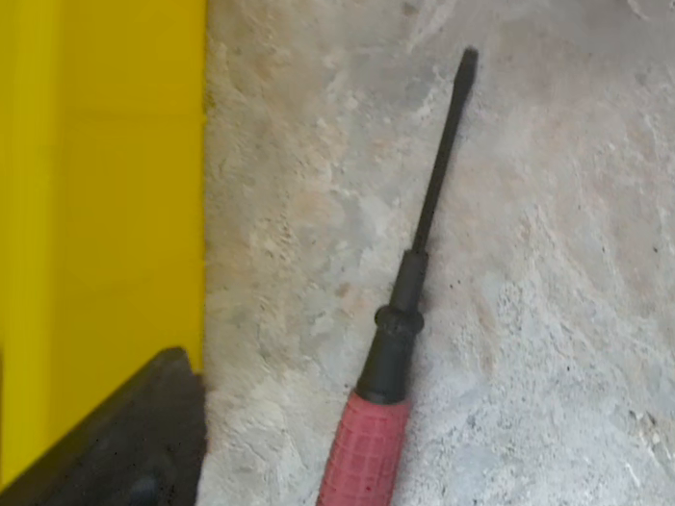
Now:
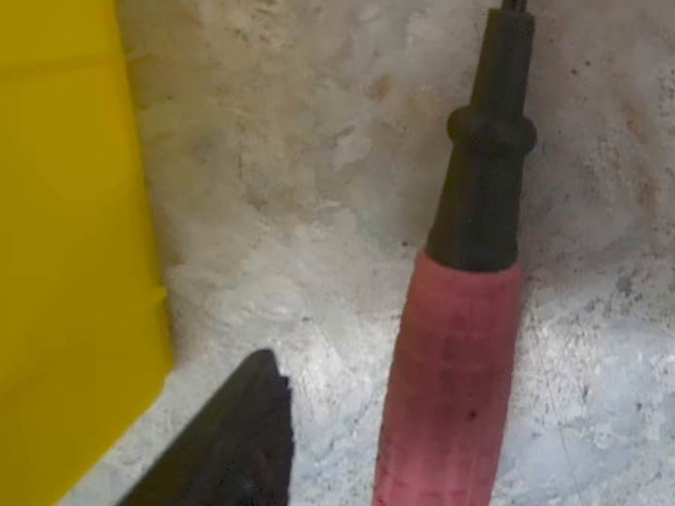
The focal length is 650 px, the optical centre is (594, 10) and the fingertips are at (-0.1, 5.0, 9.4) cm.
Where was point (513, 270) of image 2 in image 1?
[402, 404]
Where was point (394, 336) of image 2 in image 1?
[330, 445]
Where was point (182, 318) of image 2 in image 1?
[211, 426]
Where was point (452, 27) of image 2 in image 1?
[385, 256]
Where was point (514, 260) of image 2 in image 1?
[404, 398]
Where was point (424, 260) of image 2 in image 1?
[353, 396]
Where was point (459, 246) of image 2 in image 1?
[372, 388]
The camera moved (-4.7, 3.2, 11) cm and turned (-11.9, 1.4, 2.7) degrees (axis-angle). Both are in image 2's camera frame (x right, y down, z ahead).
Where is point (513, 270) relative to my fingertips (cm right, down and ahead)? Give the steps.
Match in image 1: (402, 404)
Lens distortion: small
With the camera's turn undone = (402, 404) rotated by (11.9, -1.4, -2.7) degrees = (418, 248)
Disparity in x = 418 - 513 = -95 px
Pixels from centre = 418 - 594 = -176 px
Depth = (focal length * move right - pixels from centre * move ahead) / disparity = (650 * (-4.7) - (-176) * 11) / (-95) = (-3055 - (-1936)) / (-95) = -1119 / (-95) = 11.8 cm
Right of the camera ~ -1.5 cm
Down from the camera ~ 4.4 cm
From the fingertips = (right, down, depth) - fingertips = (-1.5, 4.4, 11.8) - (-0.1, 5.0, 9.4) = (-1.4, -0.6, 2.4) cm
Between the fingers? no
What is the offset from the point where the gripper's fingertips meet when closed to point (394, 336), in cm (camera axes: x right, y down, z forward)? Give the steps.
Match in image 1: (330, 445)
Lens distortion: small, but non-square pixels can throw off triangulation
Depth ~ 13.0 cm
Right of the camera ~ -4.0 cm
Down from the camera ~ 6.1 cm
From the fingertips = (right, down, depth) - fingertips = (-4.0, 6.1, 13.0) - (-0.1, 5.0, 9.4) = (-3.9, 1.1, 3.6) cm
Between the fingers? no
